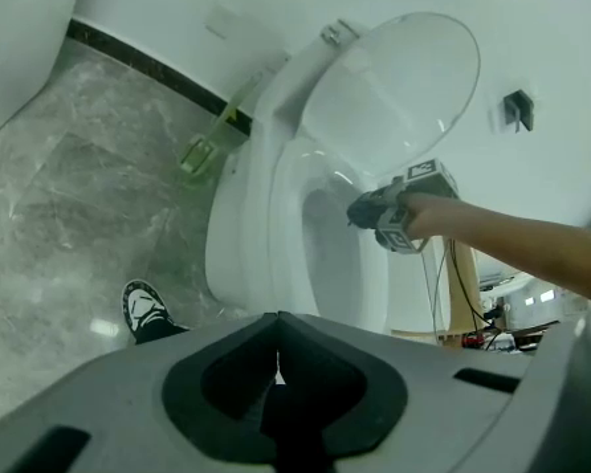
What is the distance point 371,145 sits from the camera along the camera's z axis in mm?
455

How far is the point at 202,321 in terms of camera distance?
0.528 metres

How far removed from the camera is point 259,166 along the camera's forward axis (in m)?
0.326

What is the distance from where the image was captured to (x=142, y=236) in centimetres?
45.7

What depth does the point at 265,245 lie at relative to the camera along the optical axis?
27.2cm

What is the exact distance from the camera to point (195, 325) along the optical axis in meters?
0.511

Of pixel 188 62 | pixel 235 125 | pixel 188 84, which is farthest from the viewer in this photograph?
pixel 235 125

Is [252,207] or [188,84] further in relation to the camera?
[188,84]

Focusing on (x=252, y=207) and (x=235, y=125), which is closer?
(x=252, y=207)

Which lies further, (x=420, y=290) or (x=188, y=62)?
(x=420, y=290)

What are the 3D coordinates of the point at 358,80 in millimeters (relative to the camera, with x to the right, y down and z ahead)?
(130, -297, 317)

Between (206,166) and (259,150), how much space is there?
315 mm

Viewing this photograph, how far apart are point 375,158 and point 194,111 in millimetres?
699

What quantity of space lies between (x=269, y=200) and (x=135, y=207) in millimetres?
441

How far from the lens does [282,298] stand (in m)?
0.264

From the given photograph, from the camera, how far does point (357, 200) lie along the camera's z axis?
1.458ft

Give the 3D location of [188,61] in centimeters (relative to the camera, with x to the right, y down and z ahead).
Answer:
(-37.0, -62.6, 49.8)

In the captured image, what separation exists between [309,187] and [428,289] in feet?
2.465

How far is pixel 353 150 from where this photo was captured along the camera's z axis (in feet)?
1.524

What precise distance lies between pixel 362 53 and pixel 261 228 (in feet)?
1.161

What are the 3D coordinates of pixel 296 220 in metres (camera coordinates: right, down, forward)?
(0.001, -0.024, 0.309)

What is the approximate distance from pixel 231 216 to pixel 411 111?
53.6cm

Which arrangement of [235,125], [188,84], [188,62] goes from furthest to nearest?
[235,125] > [188,84] > [188,62]
